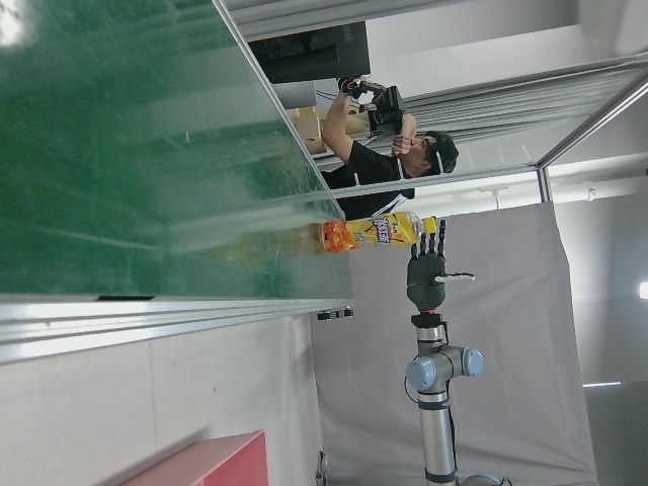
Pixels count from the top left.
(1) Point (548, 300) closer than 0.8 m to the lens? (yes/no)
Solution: no
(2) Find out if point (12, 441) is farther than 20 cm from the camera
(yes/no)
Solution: yes
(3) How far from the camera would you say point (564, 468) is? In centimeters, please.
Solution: That's 156.6 cm.
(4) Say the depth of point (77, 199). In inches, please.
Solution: 7.4 in from the camera.
